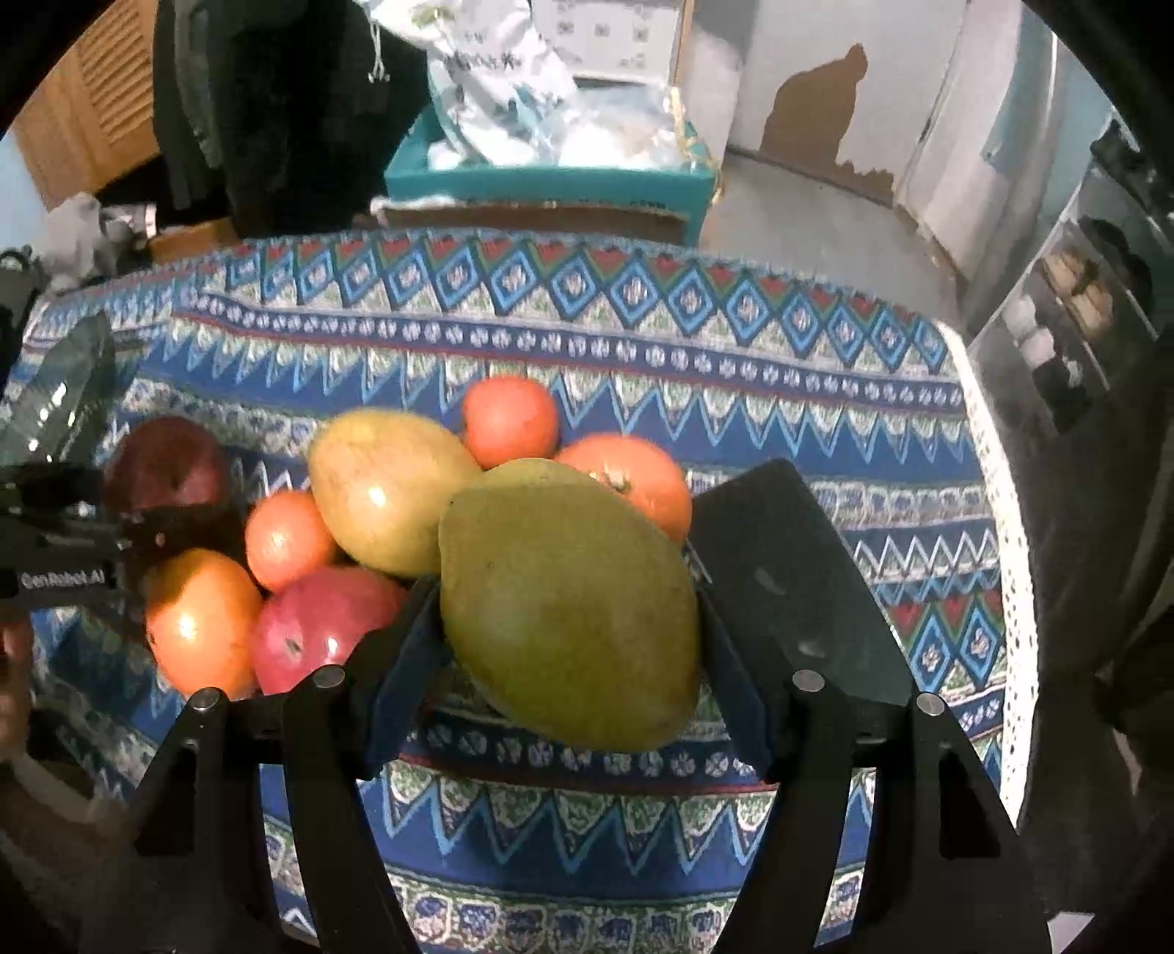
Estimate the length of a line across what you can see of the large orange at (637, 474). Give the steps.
Real span ~ 5.1 cm
Edges: (584, 437), (691, 511)
Span in pixels = sqrt((691 - 584)**2 + (511 - 437)**2) = 130 px
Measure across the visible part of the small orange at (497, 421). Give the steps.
Real span ~ 4.0 cm
Edges: (464, 428), (556, 409)
Span in pixels = sqrt((556 - 464)**2 + (428 - 409)**2) = 94 px
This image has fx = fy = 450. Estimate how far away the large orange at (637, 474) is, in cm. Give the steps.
Distance = focal length * real span / span in pixels = 450 * 5.1 / 130 = 17.7 cm
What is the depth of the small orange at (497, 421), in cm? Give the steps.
Distance = focal length * real span / span in pixels = 450 * 4.0 / 94 = 19.1 cm
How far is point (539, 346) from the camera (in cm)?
24.8
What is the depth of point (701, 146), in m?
0.360
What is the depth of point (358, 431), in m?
0.153
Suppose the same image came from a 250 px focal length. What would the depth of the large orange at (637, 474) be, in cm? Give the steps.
Distance = focal length * real span / span in pixels = 250 * 5.1 / 130 = 9.8 cm
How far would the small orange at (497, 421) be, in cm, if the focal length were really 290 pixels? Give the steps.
Distance = focal length * real span / span in pixels = 290 * 4.0 / 94 = 12.3 cm
